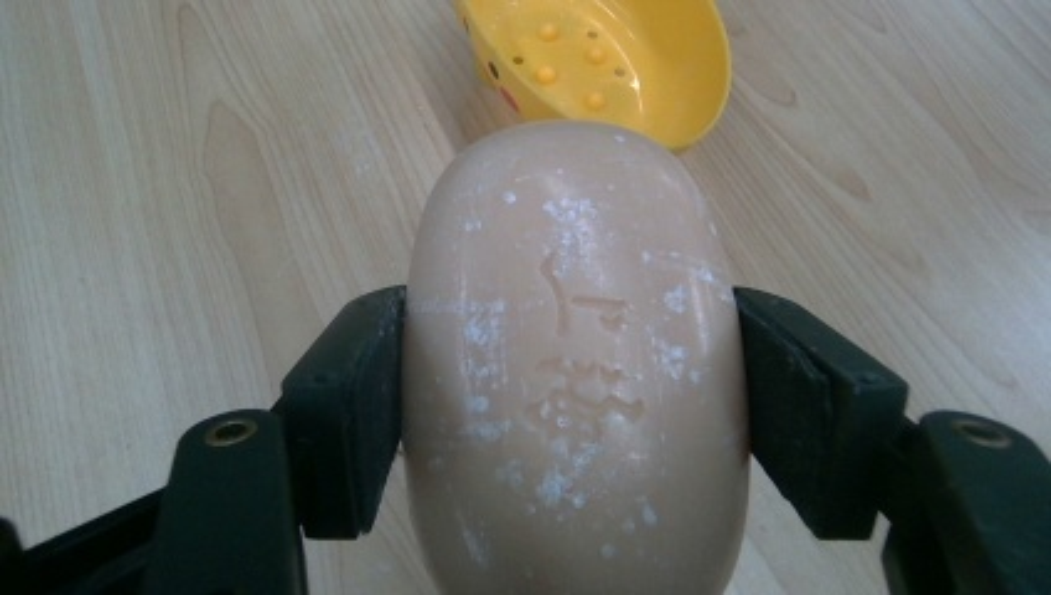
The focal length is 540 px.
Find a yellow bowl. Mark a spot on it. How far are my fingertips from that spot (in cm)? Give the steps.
Where the fingertips would meet: at (566, 338), depth ≈ 11.2 cm
Yellow bowl: at (608, 60), depth ≈ 19.5 cm
Ahead = object depth − fingertip depth = 19.5 − 11.2 = 8.3 cm
Right of the fingertips ≈ 2.2 cm
Down from the fingertips ≈ -9.5 cm
Straight-line distance = √(ahead² + right² + down²) = √(8.3² + 2.2² + (-9.5)²) = 12.8 cm
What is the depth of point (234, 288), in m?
0.19
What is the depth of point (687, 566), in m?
0.07
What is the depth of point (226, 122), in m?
0.22
